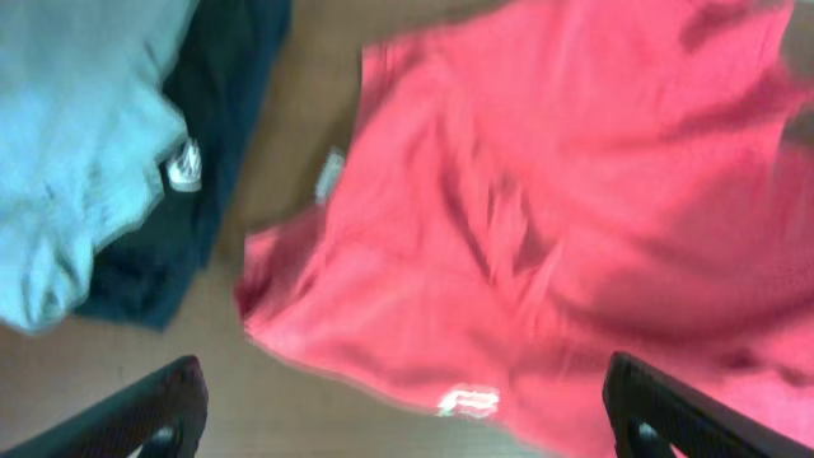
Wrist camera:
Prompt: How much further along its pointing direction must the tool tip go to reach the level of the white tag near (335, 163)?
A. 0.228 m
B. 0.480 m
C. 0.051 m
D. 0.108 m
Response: A

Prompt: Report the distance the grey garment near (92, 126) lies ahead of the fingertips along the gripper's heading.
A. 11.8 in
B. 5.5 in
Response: B

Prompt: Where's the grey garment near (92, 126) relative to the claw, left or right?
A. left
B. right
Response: A

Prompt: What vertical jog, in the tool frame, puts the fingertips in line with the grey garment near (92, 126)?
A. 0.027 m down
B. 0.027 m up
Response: B

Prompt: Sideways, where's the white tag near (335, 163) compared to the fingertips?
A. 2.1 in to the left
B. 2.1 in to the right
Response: A

